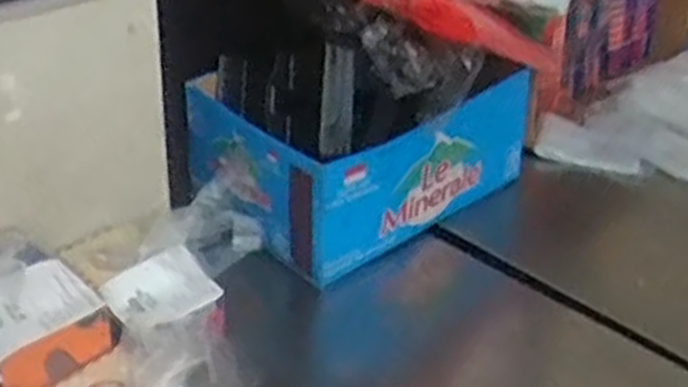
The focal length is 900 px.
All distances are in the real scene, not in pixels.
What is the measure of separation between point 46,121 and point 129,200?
139mm

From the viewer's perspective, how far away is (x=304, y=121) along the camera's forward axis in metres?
1.01

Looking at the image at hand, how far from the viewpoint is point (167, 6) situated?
1.07 metres

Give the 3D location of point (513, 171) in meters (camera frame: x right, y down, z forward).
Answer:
(0.241, -0.031, 1.274)

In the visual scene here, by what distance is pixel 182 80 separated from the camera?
1.10 m

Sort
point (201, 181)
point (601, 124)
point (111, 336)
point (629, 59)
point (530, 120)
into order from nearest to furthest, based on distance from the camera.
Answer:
1. point (111, 336)
2. point (201, 181)
3. point (530, 120)
4. point (601, 124)
5. point (629, 59)

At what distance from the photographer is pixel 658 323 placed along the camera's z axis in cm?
156.8

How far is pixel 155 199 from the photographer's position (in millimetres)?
1028

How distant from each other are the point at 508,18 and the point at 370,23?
0.26 meters

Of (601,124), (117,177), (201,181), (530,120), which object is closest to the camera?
(117,177)

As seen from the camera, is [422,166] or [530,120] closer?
[422,166]

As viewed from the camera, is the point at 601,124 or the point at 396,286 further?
the point at 601,124

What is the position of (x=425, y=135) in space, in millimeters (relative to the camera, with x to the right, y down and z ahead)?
(93, -67, 1031)

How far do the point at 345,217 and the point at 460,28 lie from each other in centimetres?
24.8

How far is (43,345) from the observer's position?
817mm

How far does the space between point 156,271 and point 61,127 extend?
0.581ft

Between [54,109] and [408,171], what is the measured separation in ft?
1.32

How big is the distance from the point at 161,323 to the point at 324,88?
0.989ft

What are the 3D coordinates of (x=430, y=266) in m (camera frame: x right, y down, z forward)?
(0.108, 0.091, 1.124)

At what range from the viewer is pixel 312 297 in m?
1.11

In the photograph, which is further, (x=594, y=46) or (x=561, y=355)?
(x=594, y=46)

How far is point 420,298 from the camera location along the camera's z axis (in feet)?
3.74

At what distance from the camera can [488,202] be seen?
131.3 cm
